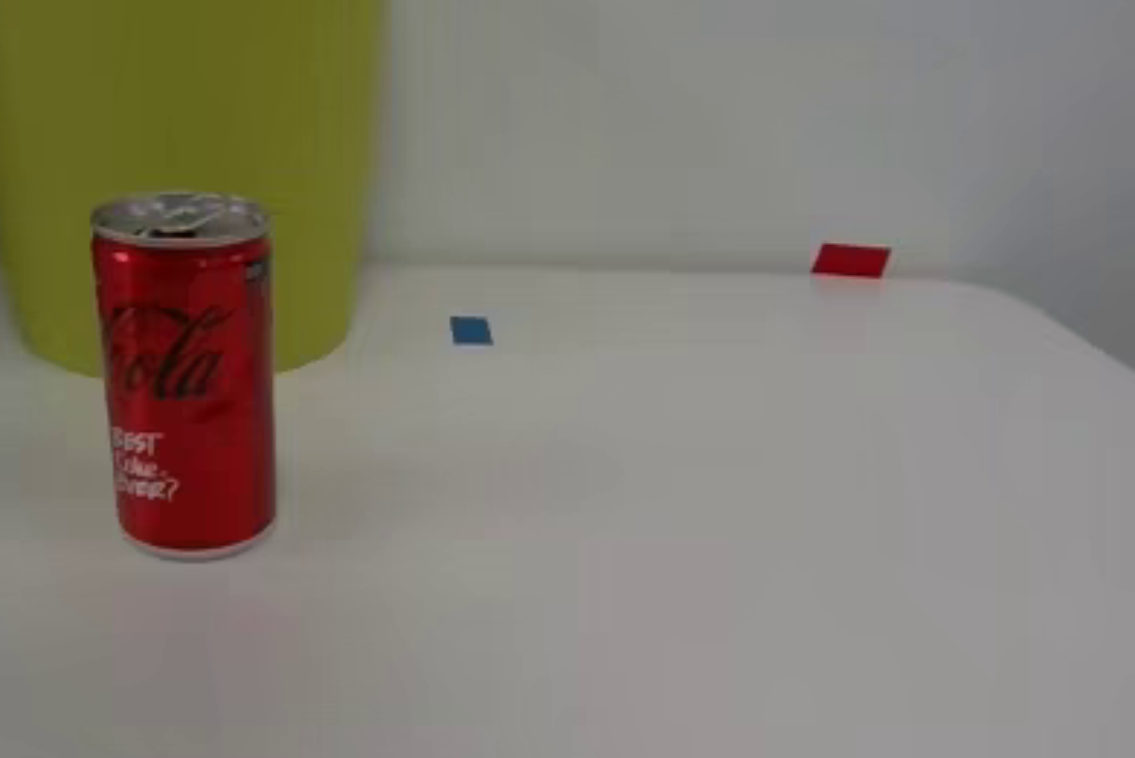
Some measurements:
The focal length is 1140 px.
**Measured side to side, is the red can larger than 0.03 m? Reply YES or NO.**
YES

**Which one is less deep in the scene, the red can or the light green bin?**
the red can

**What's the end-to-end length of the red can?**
around 0.110 m

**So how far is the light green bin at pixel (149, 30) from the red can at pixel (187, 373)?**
around 0.159 m

